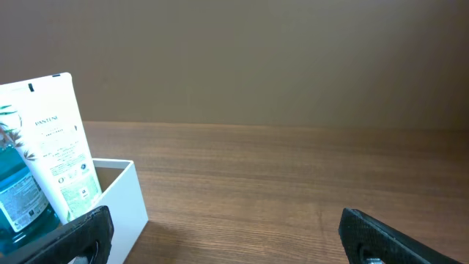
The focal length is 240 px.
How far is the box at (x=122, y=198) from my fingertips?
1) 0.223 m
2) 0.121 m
1
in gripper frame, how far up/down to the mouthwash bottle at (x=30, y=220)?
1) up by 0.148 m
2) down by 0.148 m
2
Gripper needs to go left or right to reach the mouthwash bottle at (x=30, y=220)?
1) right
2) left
2
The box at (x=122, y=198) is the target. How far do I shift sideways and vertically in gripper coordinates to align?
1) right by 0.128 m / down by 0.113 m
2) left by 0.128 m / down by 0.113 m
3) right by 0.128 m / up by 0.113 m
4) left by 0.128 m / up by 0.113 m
2
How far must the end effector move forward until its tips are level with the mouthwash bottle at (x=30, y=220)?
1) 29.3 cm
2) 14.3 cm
2
